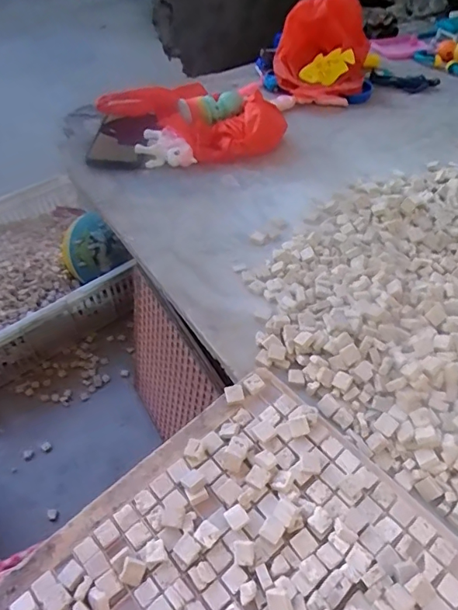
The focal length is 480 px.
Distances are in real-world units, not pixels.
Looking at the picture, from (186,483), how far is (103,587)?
0.302 ft

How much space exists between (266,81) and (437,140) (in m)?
0.31

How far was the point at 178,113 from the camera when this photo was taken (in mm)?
706

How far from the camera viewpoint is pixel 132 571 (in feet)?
1.14

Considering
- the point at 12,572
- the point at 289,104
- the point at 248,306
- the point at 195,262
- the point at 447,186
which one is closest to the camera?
the point at 12,572

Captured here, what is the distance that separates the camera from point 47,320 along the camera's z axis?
96.2 centimetres

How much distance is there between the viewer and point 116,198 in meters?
0.64

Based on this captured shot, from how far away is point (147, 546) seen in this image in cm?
35.7

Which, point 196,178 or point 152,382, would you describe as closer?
point 196,178

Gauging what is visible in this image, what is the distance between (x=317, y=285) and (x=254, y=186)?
0.21 m

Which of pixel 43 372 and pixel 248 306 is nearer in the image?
pixel 248 306

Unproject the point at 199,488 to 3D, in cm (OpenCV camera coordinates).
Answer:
(-2.3, 14.5, 38.0)

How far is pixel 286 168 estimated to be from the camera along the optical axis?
67.7 cm

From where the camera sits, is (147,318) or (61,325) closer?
(147,318)

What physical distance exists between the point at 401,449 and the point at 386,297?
15.4cm

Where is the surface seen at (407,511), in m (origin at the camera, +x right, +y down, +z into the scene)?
(0.135, 0.156, 0.363)

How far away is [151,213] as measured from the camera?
2.045 feet

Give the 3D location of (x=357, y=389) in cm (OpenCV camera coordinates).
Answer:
(11.6, 7.6, 43.3)

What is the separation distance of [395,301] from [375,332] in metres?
0.05

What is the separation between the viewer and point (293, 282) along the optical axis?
526 mm

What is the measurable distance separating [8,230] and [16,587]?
37.40 inches

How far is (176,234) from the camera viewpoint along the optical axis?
23.71 inches

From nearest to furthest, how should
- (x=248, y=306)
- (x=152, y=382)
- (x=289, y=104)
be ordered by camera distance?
1. (x=248, y=306)
2. (x=289, y=104)
3. (x=152, y=382)
